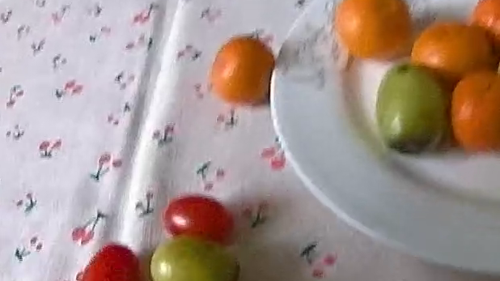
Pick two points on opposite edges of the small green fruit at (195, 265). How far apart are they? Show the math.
Physical span ≈ 3.1 cm
Edges: (148, 274), (235, 258)
Apparent span = √((235 - 148)² + (274 - 258)²) = 88 px
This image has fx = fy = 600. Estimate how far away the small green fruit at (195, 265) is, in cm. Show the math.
Distance from the camera = focal length · physical span / apparent span = 600 · 3.1 / 88 = 21.1 cm
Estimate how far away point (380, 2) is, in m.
0.239
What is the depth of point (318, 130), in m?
0.229
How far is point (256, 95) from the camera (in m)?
0.260
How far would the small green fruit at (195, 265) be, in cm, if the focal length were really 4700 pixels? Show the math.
Distance from the camera = focal length · physical span / apparent span = 4700 · 3.1 / 88 = 165.6 cm
